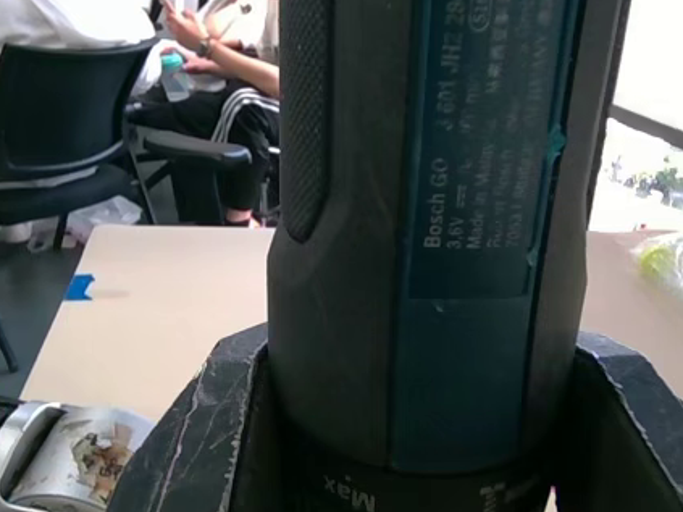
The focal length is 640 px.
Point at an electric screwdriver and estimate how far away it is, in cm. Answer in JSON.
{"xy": [454, 15], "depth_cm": 5.5}
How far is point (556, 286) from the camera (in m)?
0.07
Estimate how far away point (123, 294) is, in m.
0.51
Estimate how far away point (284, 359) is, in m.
0.07
